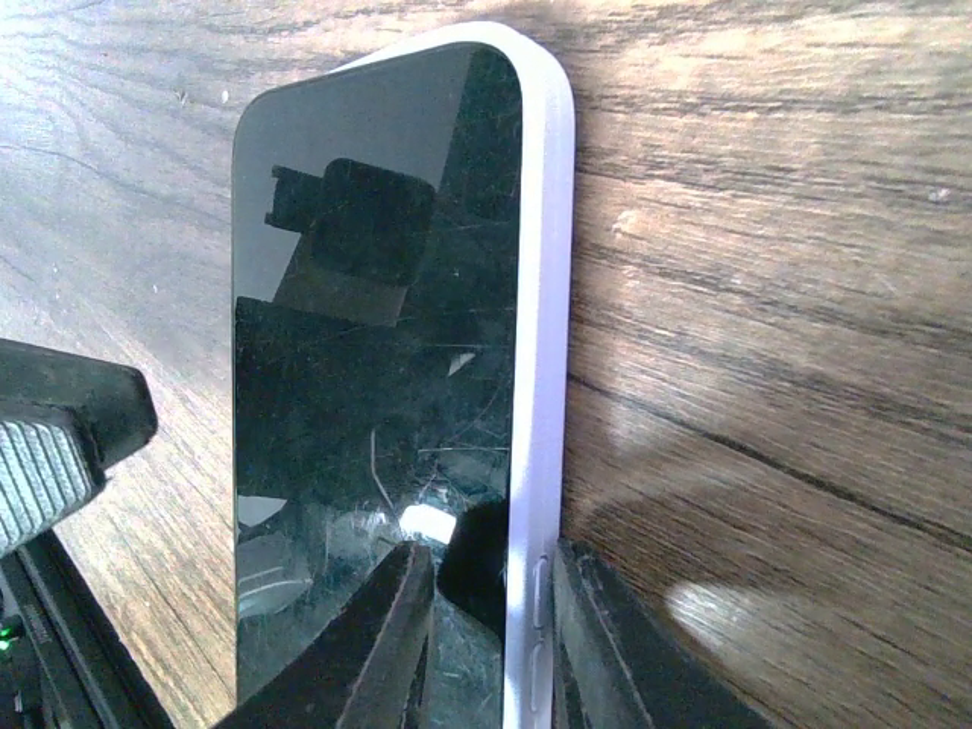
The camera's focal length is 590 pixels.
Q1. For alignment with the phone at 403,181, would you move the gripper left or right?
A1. Left

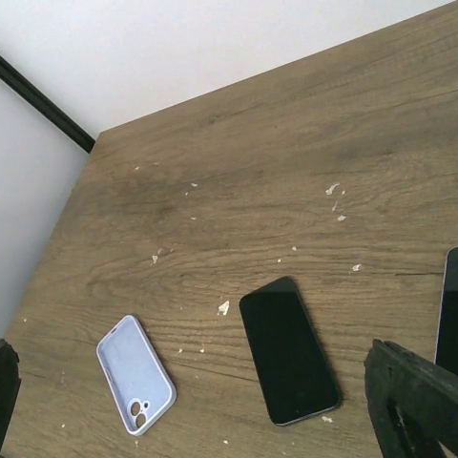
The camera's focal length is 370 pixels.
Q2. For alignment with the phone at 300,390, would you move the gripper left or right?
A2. Right

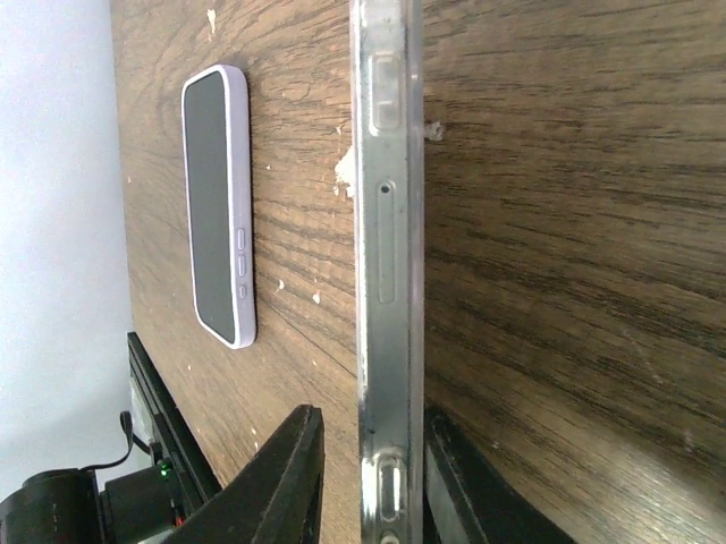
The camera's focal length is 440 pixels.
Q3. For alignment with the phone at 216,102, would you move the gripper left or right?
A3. Left

